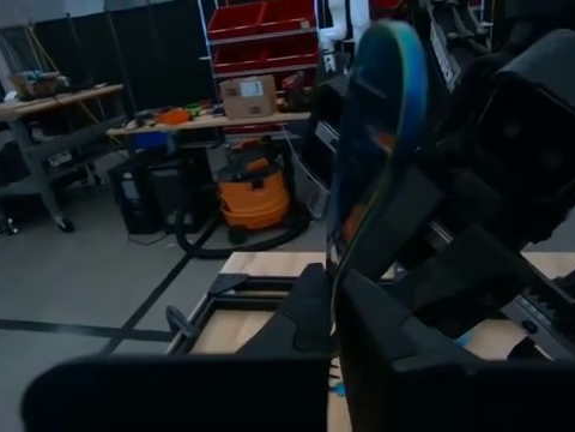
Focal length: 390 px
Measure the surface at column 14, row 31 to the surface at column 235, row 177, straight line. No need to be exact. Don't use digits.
three hundred fifty-seven centimetres
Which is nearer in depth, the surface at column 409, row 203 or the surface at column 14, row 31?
the surface at column 409, row 203
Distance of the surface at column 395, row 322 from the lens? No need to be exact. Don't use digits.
seven centimetres
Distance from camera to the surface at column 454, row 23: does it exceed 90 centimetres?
no
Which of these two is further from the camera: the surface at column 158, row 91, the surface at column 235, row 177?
the surface at column 158, row 91
